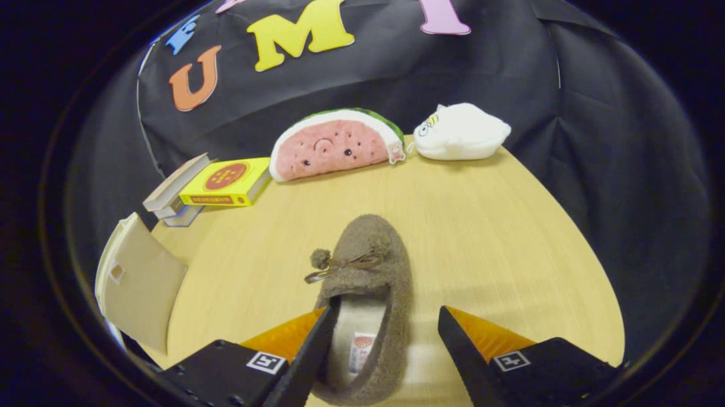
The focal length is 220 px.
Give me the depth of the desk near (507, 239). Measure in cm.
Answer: I'd estimate 24.6 cm.
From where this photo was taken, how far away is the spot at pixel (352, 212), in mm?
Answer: 370 mm or so.
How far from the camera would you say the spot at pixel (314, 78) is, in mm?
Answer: Depth: 589 mm.
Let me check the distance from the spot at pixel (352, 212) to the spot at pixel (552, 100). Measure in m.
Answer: 0.882 m or so.
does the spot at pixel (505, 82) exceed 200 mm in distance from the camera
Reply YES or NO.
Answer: YES.
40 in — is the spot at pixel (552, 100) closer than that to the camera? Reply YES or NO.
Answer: YES.
